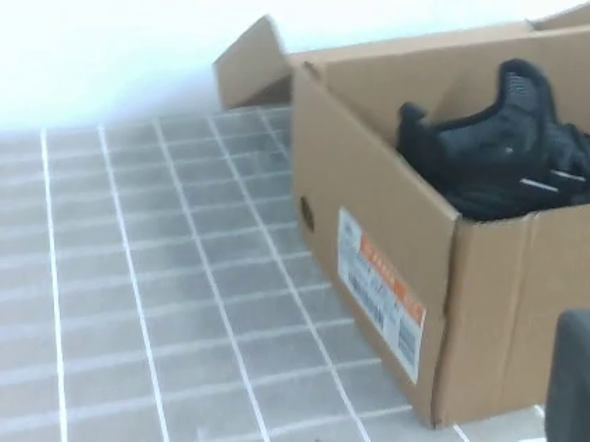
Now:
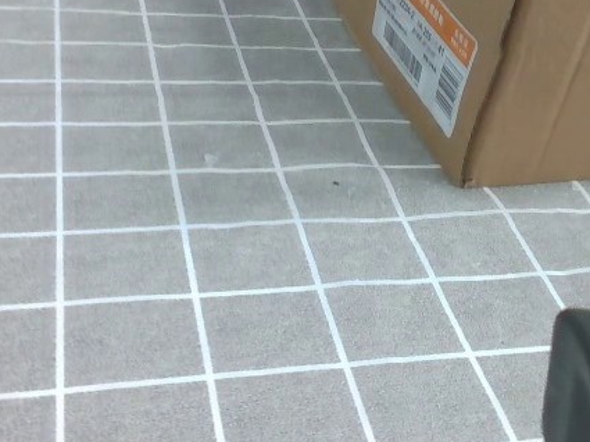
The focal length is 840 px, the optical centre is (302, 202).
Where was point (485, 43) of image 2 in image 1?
[431, 310]
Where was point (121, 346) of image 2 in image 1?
out of view
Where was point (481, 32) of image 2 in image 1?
[426, 300]
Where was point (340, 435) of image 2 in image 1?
out of view
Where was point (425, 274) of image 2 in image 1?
out of view
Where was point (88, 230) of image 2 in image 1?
out of view
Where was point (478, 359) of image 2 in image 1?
out of view
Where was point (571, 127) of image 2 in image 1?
[521, 365]
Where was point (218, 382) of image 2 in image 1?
out of view
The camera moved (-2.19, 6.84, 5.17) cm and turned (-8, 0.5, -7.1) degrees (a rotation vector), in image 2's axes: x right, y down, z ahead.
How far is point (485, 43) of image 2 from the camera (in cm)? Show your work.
Match in image 1: (431, 310)
Lens distortion: small
With the camera's turn undone = (431, 310) rotated by (8, -0.5, 7.1) degrees = (415, 207)
Shift in y = 207 - 43 = 164 px
Pixels from centre = 207 - 202 = 5 px
Depth = (focal length * move down - pixels from centre * move ahead) / shift = (840 * 6.84 - 5 * 5.17) / 164 = (5745.6 - 25.85) / 164 = 5719.75 / 164 = 34.9 cm
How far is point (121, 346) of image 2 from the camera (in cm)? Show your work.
Match in image 1: out of view, so can't triangulate
Depth ≈ 28.9 cm
